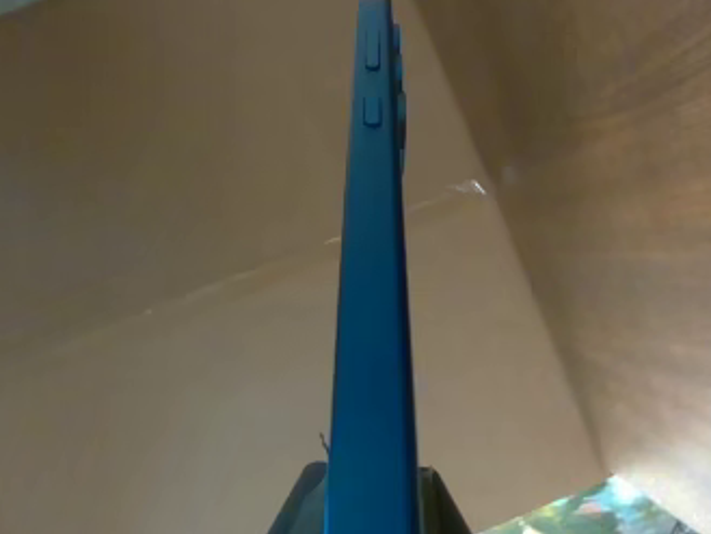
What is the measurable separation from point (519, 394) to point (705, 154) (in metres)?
0.504

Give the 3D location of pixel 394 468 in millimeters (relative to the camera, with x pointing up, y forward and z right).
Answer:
(-20, 72, 4)

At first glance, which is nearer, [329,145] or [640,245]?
[640,245]

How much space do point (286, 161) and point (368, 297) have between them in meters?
0.781

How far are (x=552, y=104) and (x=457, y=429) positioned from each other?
42.9 cm

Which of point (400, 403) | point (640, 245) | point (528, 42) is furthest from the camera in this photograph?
point (528, 42)

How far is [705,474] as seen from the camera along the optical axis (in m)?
0.573

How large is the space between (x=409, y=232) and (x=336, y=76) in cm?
21.1

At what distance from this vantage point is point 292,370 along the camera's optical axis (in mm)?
853

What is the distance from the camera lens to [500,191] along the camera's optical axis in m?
0.832

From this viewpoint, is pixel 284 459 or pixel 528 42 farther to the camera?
pixel 284 459

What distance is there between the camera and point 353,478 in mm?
72

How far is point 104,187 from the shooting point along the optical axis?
2.834ft

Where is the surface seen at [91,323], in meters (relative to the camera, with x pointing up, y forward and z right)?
(-0.067, 0.863, -0.316)

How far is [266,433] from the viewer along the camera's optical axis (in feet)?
2.799

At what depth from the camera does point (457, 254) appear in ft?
2.793

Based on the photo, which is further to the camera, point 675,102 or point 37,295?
point 37,295

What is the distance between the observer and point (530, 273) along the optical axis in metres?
0.838

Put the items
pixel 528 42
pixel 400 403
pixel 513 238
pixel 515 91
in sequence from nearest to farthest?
pixel 400 403 → pixel 528 42 → pixel 515 91 → pixel 513 238

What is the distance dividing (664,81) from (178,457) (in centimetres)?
68.7

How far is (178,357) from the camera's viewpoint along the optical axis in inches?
33.76

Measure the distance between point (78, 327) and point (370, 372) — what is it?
2.797ft

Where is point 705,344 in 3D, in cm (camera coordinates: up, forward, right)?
(-5.5, 48.5, 24.8)
